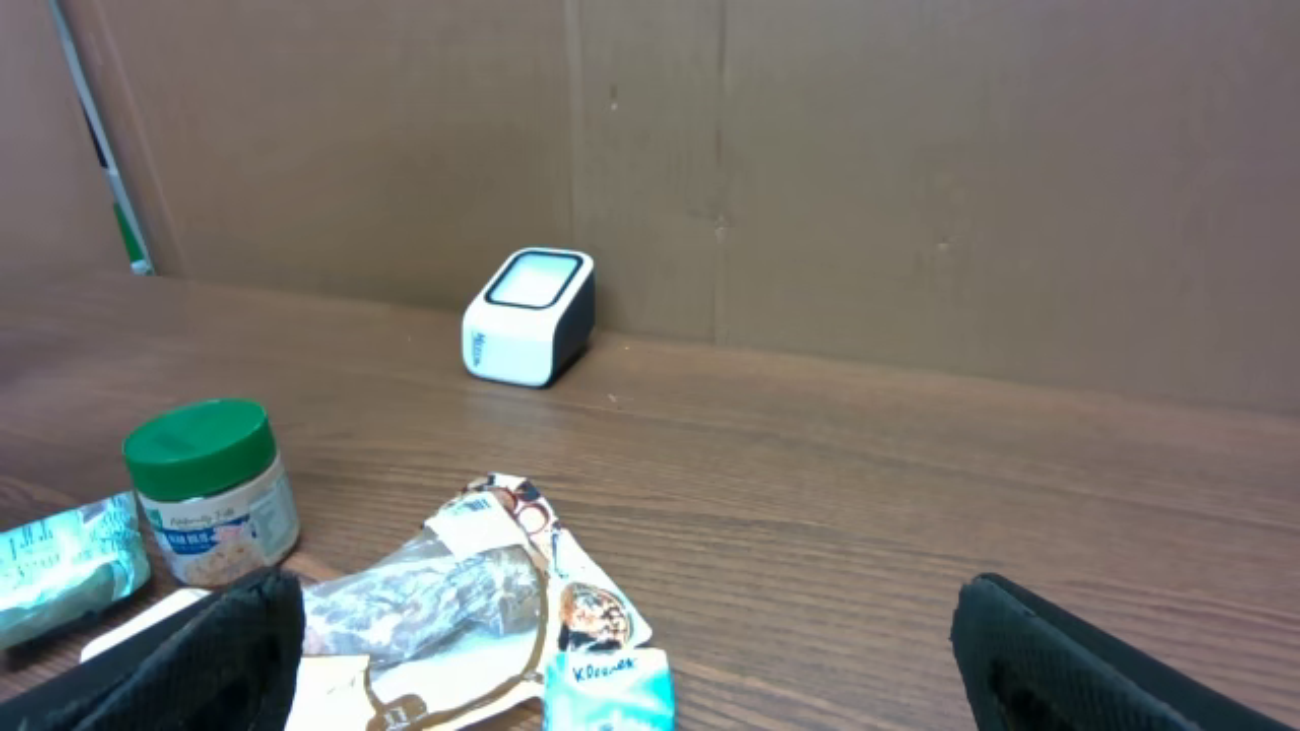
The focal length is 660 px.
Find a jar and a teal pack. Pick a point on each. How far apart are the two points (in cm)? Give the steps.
Jar: at (206, 466), depth ≈ 32.8 cm
Teal pack: at (606, 687), depth ≈ 26.6 cm
Difference in the image plane ≈ 21.9 cm
Depth difference = 32.8 − 26.6 = 6.2 cm
Total distance = √(difference in the image plane² + depth difference²) = √(21.9² + 6.2²) = 22.8 cm
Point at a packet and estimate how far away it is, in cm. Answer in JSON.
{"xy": [439, 630], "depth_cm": 30.3}
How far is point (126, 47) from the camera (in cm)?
77.5
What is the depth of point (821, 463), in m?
0.46
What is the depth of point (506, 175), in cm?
66.5
